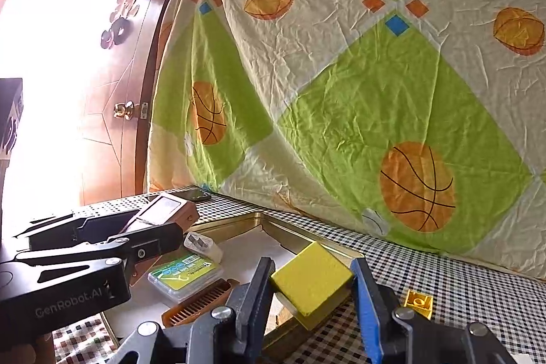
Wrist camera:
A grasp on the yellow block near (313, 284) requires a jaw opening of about 0.03 meters.
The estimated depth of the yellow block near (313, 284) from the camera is 0.10 meters.
